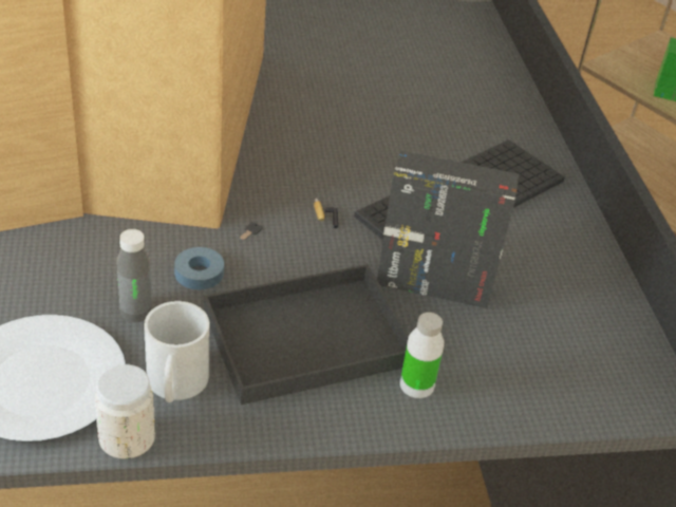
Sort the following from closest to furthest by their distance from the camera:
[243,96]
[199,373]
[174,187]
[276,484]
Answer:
1. [199,373]
2. [174,187]
3. [243,96]
4. [276,484]

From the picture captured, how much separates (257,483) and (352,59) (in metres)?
0.971

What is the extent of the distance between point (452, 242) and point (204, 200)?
15.04 inches

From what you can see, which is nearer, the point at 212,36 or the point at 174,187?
the point at 212,36

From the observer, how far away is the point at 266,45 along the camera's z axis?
6.579 feet

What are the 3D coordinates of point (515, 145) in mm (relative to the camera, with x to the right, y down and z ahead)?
(309, -188, 1799)

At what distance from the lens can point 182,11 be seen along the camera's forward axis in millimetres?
1345

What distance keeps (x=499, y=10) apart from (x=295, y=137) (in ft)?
2.152

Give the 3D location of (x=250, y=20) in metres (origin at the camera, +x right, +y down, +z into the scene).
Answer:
(-0.142, -0.381, 1.688)

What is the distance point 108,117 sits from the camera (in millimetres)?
1464

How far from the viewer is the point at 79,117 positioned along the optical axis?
1467mm

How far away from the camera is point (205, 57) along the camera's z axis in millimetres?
1388

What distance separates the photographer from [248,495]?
2293 millimetres

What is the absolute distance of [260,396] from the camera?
4.359ft

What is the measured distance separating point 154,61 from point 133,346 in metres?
0.386

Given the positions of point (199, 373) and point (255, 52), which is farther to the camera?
point (255, 52)

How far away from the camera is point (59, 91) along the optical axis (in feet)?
4.657

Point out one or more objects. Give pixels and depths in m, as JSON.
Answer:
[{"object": "box", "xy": [446, 228], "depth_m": 1.424}, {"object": "mug", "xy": [177, 362], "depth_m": 1.277}, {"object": "plate", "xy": [34, 377], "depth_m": 1.325}, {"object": "bottle", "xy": [423, 357], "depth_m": 1.311}]
